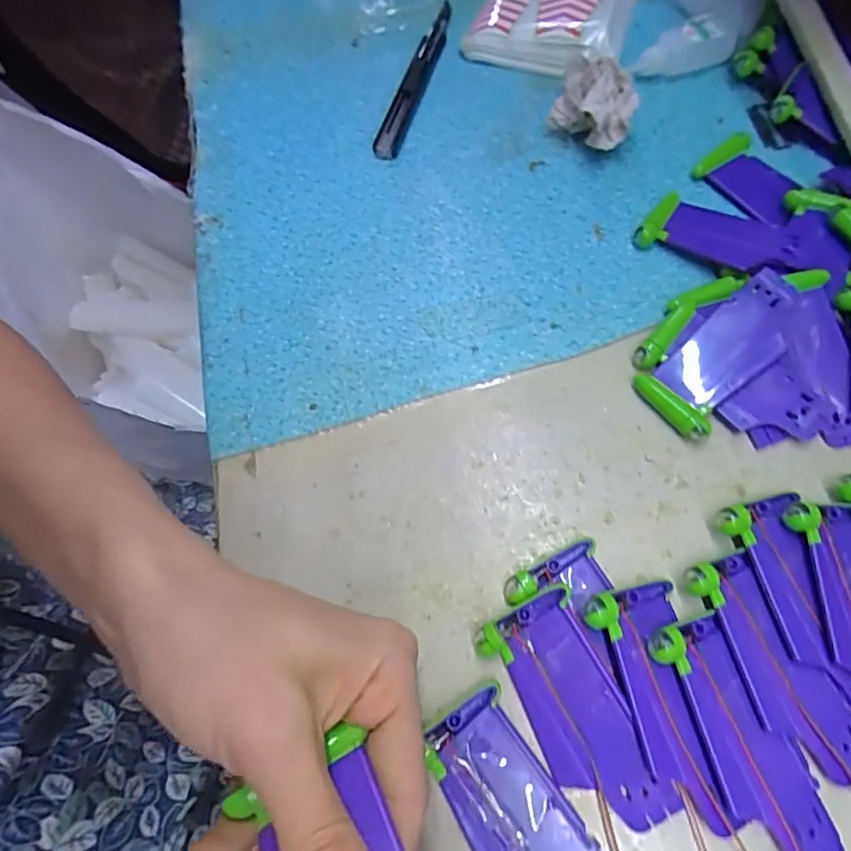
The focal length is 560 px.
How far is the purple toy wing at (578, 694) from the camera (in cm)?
21.7
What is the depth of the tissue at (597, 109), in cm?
34.0
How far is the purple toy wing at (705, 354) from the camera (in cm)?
27.9
